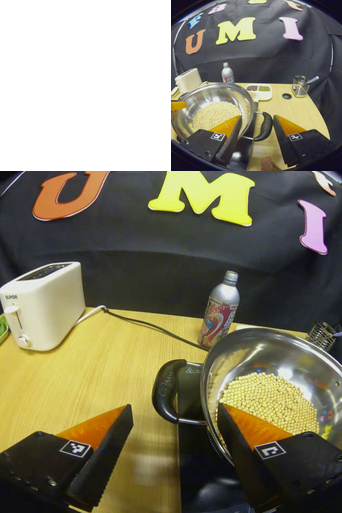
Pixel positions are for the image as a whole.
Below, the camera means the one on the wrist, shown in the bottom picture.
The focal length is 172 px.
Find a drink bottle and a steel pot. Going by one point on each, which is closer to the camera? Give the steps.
Drink bottle: pixel (220, 313), depth ≈ 31.9 cm
Steel pot: pixel (285, 351), depth ≈ 24.8 cm
Compare the depths: 24.8 < 31.9
Closer: steel pot
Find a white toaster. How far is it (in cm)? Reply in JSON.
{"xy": [45, 304], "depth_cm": 22.9}
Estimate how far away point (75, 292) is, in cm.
34.4
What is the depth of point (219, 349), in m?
0.205
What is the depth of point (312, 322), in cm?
61.4
